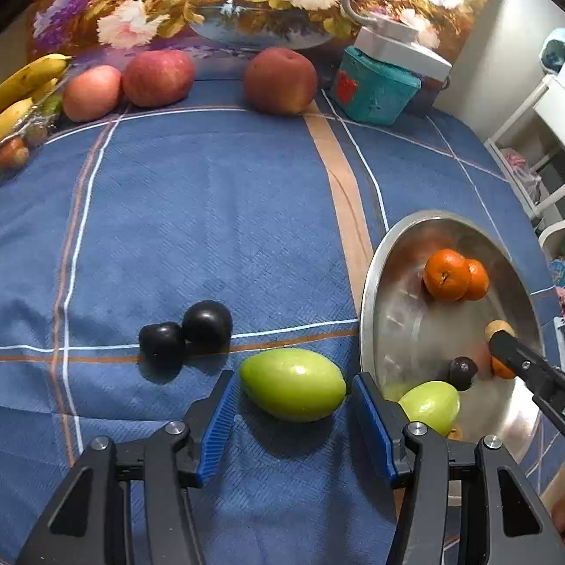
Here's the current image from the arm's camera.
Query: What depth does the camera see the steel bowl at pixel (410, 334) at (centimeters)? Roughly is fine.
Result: roughly 18 cm
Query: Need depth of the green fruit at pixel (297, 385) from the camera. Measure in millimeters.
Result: roughly 112 mm
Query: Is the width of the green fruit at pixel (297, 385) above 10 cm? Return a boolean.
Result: false
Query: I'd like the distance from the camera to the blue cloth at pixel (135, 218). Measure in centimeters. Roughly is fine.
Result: roughly 15 cm
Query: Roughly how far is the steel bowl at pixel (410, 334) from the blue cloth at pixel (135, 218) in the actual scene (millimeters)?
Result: roughly 213 mm
